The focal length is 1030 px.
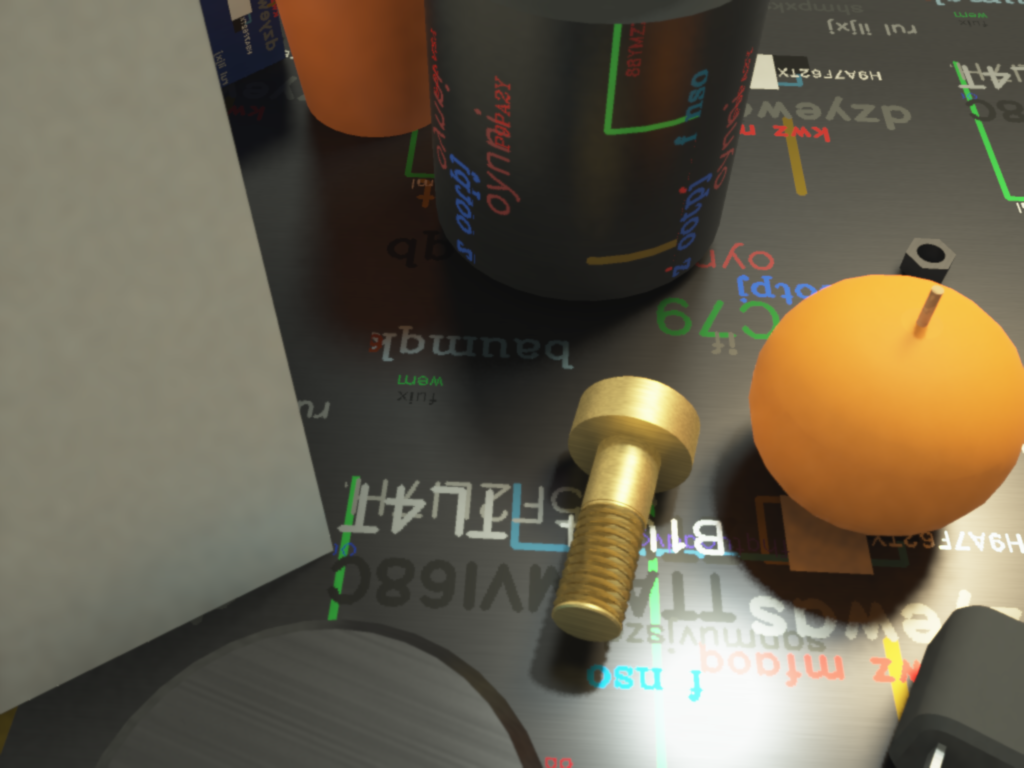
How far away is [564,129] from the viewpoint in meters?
0.248

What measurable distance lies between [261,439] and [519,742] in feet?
0.252

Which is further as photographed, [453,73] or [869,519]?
[453,73]

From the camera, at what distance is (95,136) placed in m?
0.142

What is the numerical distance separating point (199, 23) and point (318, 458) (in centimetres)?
14.4

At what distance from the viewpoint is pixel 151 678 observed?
0.748 ft

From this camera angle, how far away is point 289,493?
0.732ft

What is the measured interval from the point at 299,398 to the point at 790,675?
5.60 inches

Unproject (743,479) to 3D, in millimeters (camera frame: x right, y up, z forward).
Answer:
(59, -24, 263)

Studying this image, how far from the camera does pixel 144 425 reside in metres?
0.186

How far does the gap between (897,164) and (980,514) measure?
136 mm

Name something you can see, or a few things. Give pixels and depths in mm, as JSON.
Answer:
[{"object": "nut", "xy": [930, 254], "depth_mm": 312}]

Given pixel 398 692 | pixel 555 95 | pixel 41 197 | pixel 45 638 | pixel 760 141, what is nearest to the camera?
pixel 41 197

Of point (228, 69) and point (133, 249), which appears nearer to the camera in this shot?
point (133, 249)

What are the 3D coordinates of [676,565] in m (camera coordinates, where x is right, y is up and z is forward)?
(0.039, -0.043, 0.247)

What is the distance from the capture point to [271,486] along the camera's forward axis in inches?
8.59

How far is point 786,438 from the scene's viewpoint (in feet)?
0.751

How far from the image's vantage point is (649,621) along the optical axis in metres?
0.238
